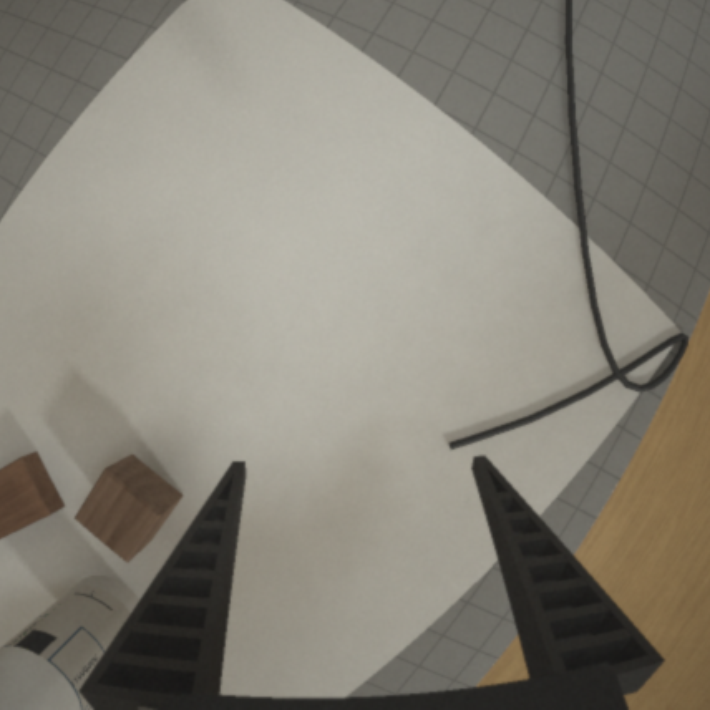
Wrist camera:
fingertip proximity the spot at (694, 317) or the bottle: The bottle.
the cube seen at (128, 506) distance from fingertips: 0.138 metres.
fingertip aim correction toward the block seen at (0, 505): Left 0.191 metres / down 0.103 metres.
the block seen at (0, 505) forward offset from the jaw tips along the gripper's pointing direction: 0.068 metres.
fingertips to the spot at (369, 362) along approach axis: 0.107 metres.
